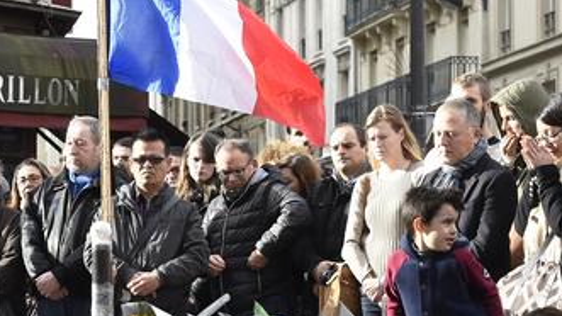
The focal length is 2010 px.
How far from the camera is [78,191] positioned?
39.7 feet

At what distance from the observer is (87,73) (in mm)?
25963

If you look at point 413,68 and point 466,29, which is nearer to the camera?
point 413,68

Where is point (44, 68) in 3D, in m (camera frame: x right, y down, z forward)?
(-3.01, -1.14, 25.53)

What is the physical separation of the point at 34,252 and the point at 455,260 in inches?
127

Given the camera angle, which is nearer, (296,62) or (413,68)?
(296,62)

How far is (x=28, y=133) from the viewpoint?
2635 centimetres

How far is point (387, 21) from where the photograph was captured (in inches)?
2212

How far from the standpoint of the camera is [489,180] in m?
10.4

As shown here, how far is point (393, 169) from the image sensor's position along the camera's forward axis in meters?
11.2

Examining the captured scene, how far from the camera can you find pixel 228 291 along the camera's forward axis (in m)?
12.1

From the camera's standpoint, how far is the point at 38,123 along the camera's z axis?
2552cm

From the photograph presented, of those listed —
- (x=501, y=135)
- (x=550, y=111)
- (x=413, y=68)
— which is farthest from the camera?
(x=413, y=68)

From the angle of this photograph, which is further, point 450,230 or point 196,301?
point 196,301

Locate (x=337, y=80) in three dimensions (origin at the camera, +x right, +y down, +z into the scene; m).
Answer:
(1.74, -2.41, 62.77)

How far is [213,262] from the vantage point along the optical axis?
12.0 meters

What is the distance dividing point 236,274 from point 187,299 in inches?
13.4

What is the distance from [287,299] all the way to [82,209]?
135 centimetres

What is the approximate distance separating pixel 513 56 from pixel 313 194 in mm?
34491

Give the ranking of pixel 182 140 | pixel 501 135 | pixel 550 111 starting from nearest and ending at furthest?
pixel 550 111
pixel 501 135
pixel 182 140

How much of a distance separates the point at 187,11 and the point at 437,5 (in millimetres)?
39573

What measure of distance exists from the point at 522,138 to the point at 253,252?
271cm

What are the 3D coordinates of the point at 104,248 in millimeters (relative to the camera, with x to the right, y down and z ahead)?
(-921, 474, 10437)
